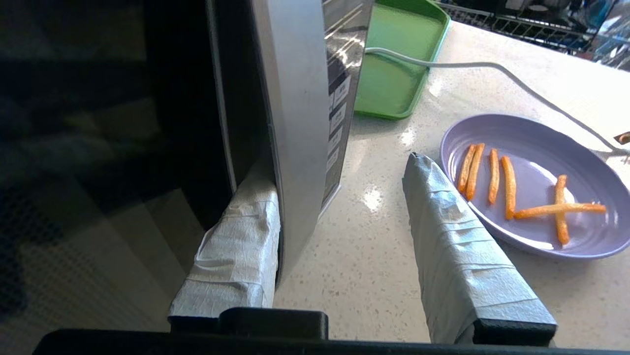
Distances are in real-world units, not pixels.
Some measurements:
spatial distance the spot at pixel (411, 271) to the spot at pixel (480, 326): 21.5 cm
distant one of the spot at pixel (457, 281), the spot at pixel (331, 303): the spot at pixel (331, 303)
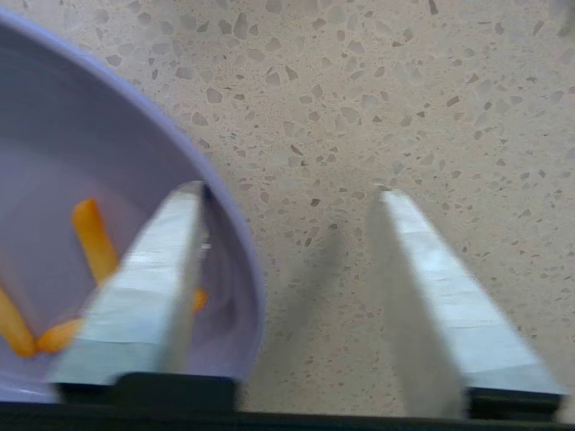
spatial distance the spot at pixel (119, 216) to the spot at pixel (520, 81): 15.5 cm
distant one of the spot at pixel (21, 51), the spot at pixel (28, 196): the spot at pixel (28, 196)
